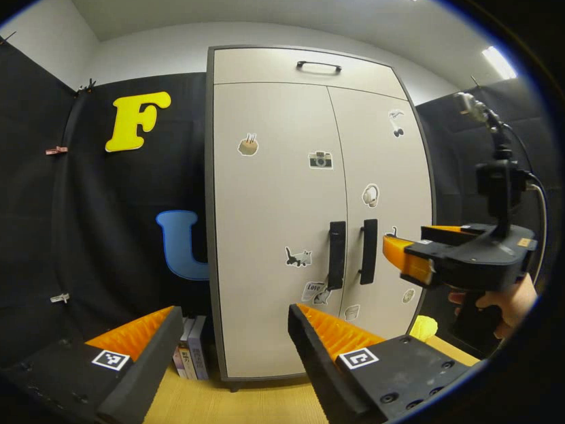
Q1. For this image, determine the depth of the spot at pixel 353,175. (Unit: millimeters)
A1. 441 millimeters

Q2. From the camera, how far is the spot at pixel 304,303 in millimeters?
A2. 424 millimeters

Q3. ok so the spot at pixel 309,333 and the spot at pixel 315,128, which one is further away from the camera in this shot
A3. the spot at pixel 315,128

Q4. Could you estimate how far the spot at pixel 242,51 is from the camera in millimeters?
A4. 398 millimeters

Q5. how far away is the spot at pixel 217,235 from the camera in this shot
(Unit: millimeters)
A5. 386 millimeters

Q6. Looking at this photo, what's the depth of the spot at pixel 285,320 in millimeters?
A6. 418 millimeters

